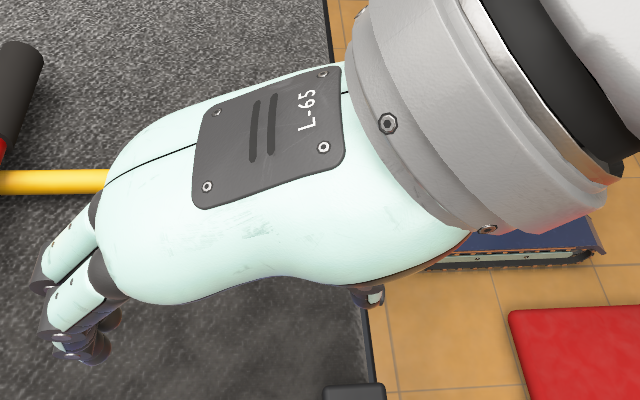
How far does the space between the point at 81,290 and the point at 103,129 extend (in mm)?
478

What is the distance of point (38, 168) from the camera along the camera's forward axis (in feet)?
1.732

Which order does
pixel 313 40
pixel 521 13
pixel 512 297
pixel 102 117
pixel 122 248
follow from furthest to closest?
pixel 512 297, pixel 313 40, pixel 102 117, pixel 122 248, pixel 521 13

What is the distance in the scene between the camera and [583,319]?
1.206m

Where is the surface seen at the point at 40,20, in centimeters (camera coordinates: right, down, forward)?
(-38.2, -24.5, 66.2)

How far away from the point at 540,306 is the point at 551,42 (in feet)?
4.409

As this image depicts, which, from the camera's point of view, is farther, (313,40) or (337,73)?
(313,40)

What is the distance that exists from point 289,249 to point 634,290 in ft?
4.915

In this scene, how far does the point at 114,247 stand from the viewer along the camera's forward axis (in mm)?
126

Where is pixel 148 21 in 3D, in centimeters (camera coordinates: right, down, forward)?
(-24.0, -25.0, 67.8)

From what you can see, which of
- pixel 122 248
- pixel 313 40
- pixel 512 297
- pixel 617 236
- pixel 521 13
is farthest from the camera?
pixel 617 236

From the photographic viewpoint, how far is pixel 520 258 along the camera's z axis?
1.289 metres

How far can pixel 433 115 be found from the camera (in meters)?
0.079

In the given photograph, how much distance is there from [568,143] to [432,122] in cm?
2.2

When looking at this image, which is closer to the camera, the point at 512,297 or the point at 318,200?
the point at 318,200

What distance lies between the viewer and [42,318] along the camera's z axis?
16.0cm

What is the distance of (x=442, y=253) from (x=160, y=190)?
0.071 meters

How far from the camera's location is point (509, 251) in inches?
47.52

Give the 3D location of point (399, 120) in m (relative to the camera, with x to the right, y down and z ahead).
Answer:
(0.014, -0.014, 0.086)

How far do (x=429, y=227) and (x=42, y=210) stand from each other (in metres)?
0.505

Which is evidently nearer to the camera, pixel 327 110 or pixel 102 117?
pixel 327 110

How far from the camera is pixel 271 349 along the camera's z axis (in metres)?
0.438

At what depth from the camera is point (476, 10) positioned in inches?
3.00
